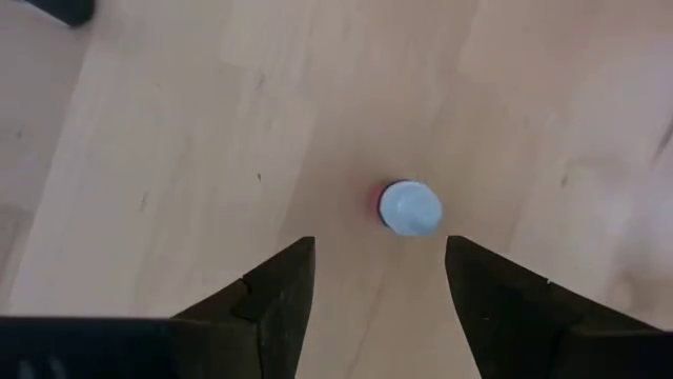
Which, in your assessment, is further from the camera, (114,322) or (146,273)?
(146,273)

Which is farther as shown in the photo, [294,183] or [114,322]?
[294,183]

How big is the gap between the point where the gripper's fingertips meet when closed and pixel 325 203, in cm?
4.8

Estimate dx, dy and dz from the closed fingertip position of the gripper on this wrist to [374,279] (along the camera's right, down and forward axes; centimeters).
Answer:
(0.6, 2.1, 4.6)

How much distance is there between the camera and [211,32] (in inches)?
5.69

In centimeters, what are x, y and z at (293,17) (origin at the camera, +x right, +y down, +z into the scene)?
(-2.0, -7.6, 14.7)

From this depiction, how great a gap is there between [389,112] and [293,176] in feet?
0.17

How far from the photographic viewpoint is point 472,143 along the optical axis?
157mm

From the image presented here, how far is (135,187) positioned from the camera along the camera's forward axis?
0.14 meters

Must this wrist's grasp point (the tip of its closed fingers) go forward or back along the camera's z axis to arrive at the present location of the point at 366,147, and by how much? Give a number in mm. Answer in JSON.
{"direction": "forward", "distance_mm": 43}

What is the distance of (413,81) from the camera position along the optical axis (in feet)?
0.50

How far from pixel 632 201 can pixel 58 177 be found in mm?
259

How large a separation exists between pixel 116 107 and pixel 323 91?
88mm

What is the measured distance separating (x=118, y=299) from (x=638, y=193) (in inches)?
9.59

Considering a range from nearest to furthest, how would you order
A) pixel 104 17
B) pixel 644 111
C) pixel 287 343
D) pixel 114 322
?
1. pixel 114 322
2. pixel 287 343
3. pixel 104 17
4. pixel 644 111

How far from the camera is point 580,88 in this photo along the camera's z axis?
157mm

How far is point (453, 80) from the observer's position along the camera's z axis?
0.507ft

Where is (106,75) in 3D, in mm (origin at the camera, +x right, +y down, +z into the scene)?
(-98, -49, 141)

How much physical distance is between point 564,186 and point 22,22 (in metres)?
0.24

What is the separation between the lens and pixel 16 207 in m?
0.14

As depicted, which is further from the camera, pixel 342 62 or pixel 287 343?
pixel 342 62

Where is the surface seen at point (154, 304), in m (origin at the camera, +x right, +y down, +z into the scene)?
(-0.080, 0.049, 0.147)

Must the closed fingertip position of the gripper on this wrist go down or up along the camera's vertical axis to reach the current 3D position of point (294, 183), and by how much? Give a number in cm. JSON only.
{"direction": "up", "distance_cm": 2.3}

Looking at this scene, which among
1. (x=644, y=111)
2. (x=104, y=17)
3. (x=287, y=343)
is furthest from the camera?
(x=644, y=111)

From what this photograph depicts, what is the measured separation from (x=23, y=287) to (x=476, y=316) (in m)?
0.18

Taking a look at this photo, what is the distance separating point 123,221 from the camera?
14.4 cm

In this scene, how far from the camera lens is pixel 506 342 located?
63mm
